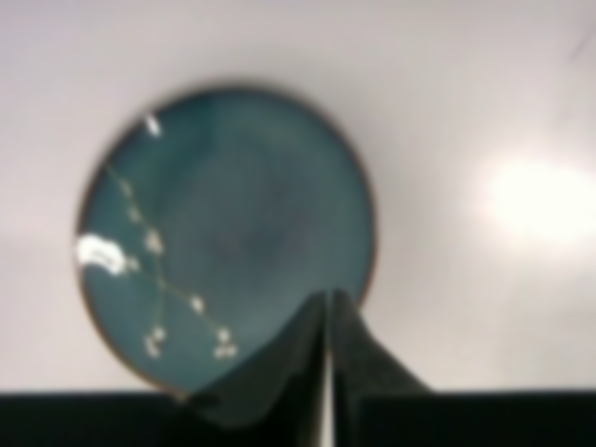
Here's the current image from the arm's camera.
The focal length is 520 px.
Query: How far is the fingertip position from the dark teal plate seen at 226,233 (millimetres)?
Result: 221
